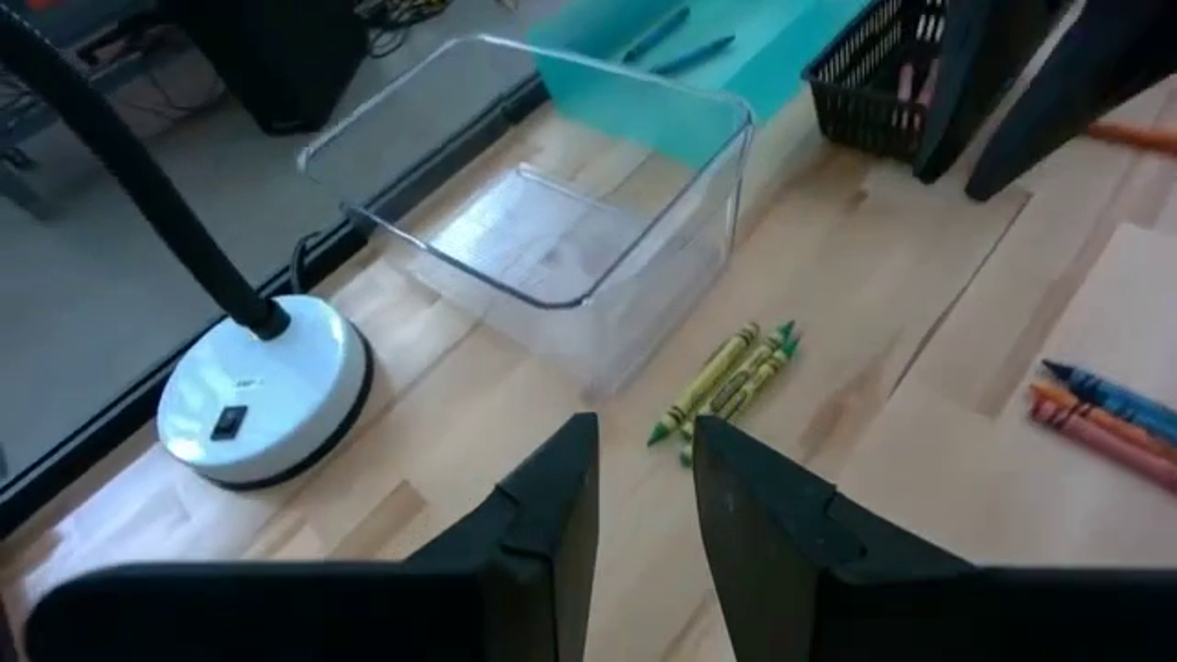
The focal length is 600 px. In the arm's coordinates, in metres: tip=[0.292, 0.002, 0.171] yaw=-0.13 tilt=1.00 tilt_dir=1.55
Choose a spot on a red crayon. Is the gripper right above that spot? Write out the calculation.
Red crayon: pixel (1080, 431)
Spot straight below the gripper: (691, 634)
Error right in the image ≈ 0.181 m
Error up in the image ≈ 0.074 m
Image right, in the arm's axes = (cos(yaw), sin(yaw)) = (cos(-0.13), sin(-0.13)) = (0.992, -0.130)
Image up, in the arm's axes = (-sin(yaw), cos(yaw)) = (0.130, 0.992)
Move = error right * image right + error up * image up = 0.181 * (0.992, -0.130) + 0.074 * (0.130, 0.992) = (0.189, 0.050) m
New position = tip + move = (0.292, 0.002) + (0.189, 0.050) = (0.481, 0.052) m
Length of the move = sqrt(0.189^2 + 0.050^2) = 0.196 m
Lined up (within 0.02 m)? 0.196 >= 0.02, so no
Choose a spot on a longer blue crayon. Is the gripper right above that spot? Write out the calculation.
Longer blue crayon: pixel (1093, 388)
Spot straight below the gripper: (691, 634)
Error right in the image ≈ 0.194 m
Error up in the image ≈ 0.094 m
Image right, in the arm's axes = (cos(yaw), sin(yaw)) = (cos(-0.13), sin(-0.13)) = (0.992, -0.130)
Image up, in the arm's axes = (-sin(yaw), cos(yaw)) = (0.130, 0.992)
Move = error right * image right + error up * image up = 0.194 * (0.992, -0.130) + 0.094 * (0.130, 0.992) = (0.205, 0.068) m
New position = tip + move = (0.292, 0.002) + (0.205, 0.068) = (0.497, 0.070) m
Length of the move = sqrt(0.205^2 + 0.068^2) = 0.216 m
Lined up (within 0.02 m)? 0.216 >= 0.02, so no
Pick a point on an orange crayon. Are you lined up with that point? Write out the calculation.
Orange crayon: pixel (1049, 392)
Spot straight below the gripper: (691, 634)
Error right in the image ≈ 0.176 m
Error up in the image ≈ 0.095 m
Image right, in the arm's axes = (cos(yaw), sin(yaw)) = (cos(-0.13), sin(-0.13)) = (0.992, -0.130)
Image up, in the arm's axes = (-sin(yaw), cos(yaw)) = (0.130, 0.992)
Move = error right * image right + error up * image up = 0.176 * (0.992, -0.130) + 0.095 * (0.130, 0.992) = (0.187, 0.071) m
New position = tip + move = (0.292, 0.002) + (0.187, 0.071) = (0.479, 0.073) m
Length of the move = sqrt(0.187^2 + 0.071^2) = 0.200 m
Lined up (within 0.02 m)? 0.200 >= 0.02, so no
